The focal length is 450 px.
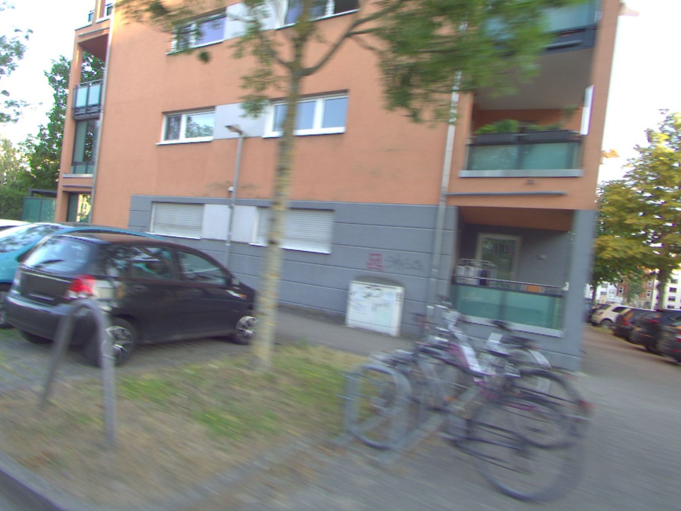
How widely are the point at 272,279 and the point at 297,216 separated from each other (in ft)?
22.6

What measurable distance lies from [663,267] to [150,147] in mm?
20887

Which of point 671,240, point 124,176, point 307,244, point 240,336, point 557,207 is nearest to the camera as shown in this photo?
point 240,336

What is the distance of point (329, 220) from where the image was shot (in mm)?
10958

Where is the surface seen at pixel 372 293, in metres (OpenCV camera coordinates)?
(0.69, 0.81, 9.74)

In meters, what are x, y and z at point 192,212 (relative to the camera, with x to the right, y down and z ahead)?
(-4.53, -1.26, 13.48)

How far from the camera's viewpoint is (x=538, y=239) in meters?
11.3

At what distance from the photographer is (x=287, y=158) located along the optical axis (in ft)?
15.5

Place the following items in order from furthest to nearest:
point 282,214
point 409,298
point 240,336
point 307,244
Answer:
point 307,244
point 409,298
point 240,336
point 282,214

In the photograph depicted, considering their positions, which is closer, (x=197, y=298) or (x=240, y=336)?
(x=197, y=298)

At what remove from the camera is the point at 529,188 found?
8612 mm

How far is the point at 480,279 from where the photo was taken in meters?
9.42

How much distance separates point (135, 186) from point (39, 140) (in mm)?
13460

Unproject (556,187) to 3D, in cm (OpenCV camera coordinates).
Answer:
(395, -119, 840)

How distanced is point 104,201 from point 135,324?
12131 mm

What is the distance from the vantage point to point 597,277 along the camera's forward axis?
114 feet

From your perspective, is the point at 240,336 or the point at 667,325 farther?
the point at 667,325

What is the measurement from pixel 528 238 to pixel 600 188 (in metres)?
3.35

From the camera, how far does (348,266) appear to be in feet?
34.3

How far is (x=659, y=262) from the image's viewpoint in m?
21.4

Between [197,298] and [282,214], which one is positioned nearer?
[282,214]

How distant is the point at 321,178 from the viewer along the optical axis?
433 inches

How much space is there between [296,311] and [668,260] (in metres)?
17.5
